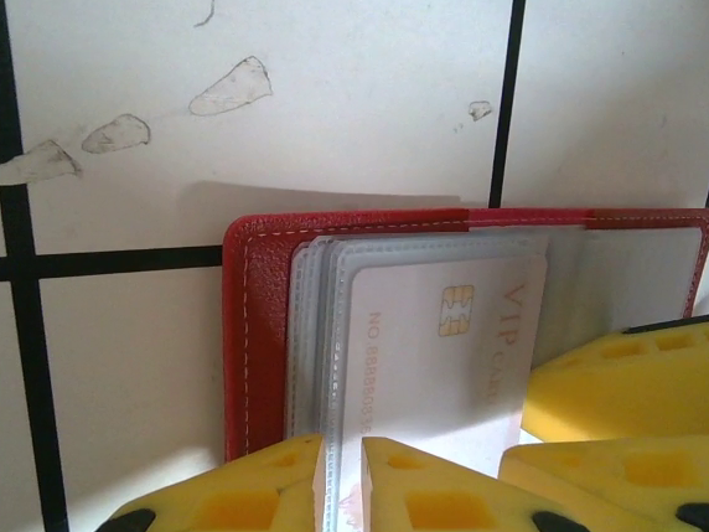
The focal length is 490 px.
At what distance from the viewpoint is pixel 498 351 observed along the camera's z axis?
0.118 metres

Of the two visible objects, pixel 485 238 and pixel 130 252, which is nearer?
pixel 130 252

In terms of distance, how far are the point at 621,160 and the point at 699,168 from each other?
0.042 metres

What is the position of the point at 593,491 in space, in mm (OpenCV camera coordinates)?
(39, 37, 81)

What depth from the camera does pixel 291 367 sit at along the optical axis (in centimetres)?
9.4

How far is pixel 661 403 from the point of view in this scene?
11.8cm

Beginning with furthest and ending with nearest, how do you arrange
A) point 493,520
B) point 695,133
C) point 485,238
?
point 695,133 → point 485,238 → point 493,520

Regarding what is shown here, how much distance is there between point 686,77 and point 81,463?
184 mm

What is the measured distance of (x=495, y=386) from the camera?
0.121 meters

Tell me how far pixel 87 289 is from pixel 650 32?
0.498 feet

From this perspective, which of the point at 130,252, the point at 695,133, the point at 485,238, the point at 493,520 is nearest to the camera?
the point at 493,520

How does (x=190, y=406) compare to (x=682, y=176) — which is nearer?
(x=190, y=406)

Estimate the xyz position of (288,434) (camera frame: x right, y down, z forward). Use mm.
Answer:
(-13, 34, 97)

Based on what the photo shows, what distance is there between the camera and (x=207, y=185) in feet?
0.284

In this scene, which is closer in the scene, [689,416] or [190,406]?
[190,406]

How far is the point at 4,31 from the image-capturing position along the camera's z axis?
68 mm

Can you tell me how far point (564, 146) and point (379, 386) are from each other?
0.261 feet

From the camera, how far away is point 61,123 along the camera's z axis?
7.4 centimetres

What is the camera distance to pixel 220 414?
9.8cm

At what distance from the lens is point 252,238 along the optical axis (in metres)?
0.086

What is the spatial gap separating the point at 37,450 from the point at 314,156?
0.239ft

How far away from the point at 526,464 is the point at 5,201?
0.330 ft

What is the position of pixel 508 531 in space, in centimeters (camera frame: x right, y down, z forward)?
(1.9, 3.2, 5.9)
